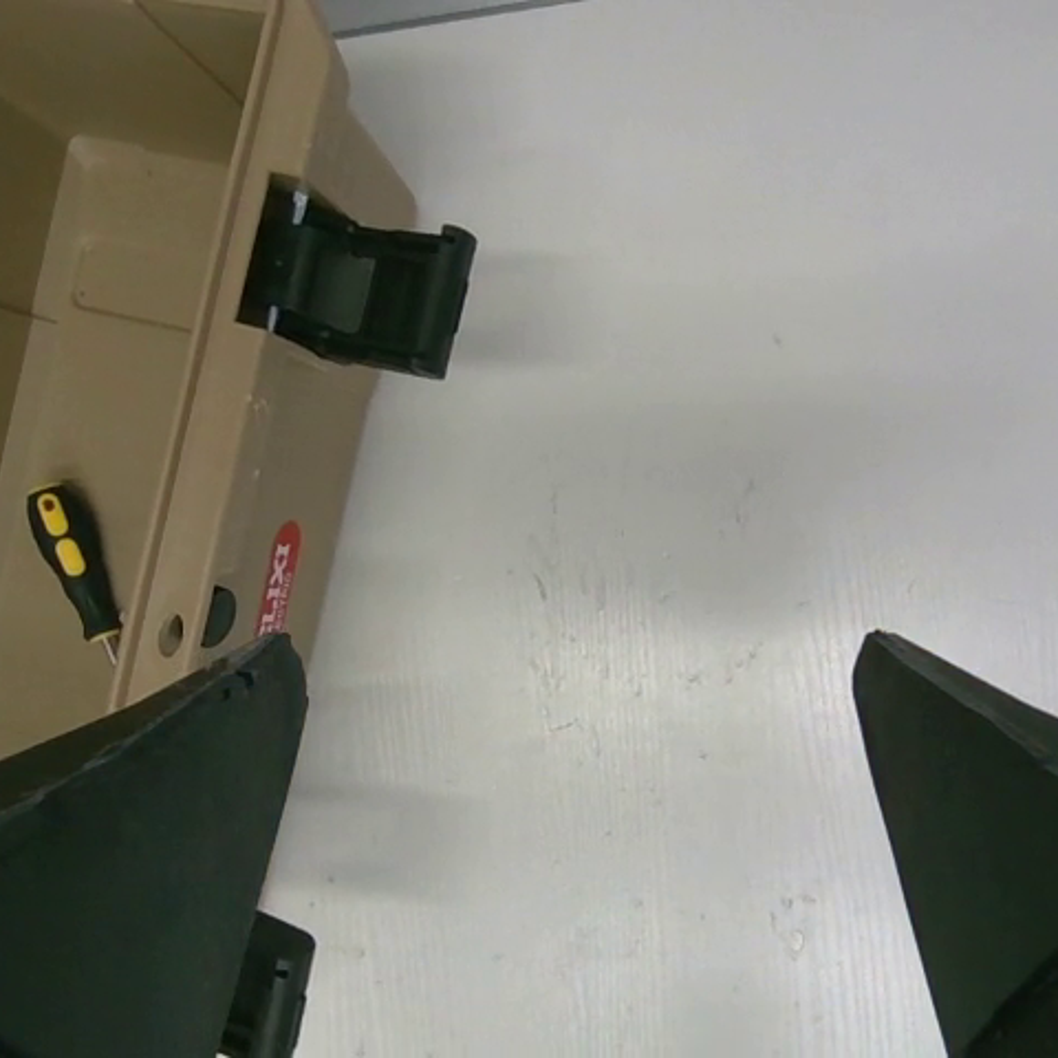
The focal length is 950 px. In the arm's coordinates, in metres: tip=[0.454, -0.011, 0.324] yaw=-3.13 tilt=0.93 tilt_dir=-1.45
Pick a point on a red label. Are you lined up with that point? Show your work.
Red label: pixel (287, 549)
Spot straight below the gripper: (683, 599)
Offset right in the image ≈ -0.168 m
Offset up in the image ≈ 0.023 m
Image right, in the arm's axes = (cos(yaw), sin(yaw)) = (cos(-3.13), sin(-3.13)) = (-1.000, -0.012)
Image up, in the arm's axes = (-sin(yaw), cos(yaw)) = (0.012, -1.000)
Move = offset right × image right + offset up × image up = -0.168 × (-1.000, -0.012) + 0.023 × (0.012, -1.000) = (0.168, -0.021) m
Goal = tip + move = (0.454, -0.011) + (0.168, -0.021) = (0.622, -0.032) m
Length of the move = √(0.168² + (-0.021)²) = 0.169 m
Lined up (within 0.02 m)? 0.169 ≥ 0.02, so no
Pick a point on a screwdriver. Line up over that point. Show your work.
Screwdriver: pixel (65, 534)
Spot straight below the gripper: (683, 599)
Offset right in the image ≈ -0.306 m
Offset up in the image ≈ 0.032 m
Image right, in the arm's axes = (cos(yaw), sin(yaw)) = (cos(-3.13), sin(-3.13)) = (-1.000, -0.012)
Image up, in the arm's axes = (-sin(yaw), cos(yaw)) = (0.012, -1.000)
Move = offset right × image right + offset up × image up = -0.306 × (-1.000, -0.012) + 0.032 × (0.012, -1.000) = (0.306, -0.028) m
Goal = tip + move = (0.454, -0.011) + (0.306, -0.028) = (0.760, -0.039) m
Length of the move = √(0.306² + (-0.028)²) = 0.307 m
Lined up before moving (within 0.02 m)? 0.307 ≥ 0.02, so no
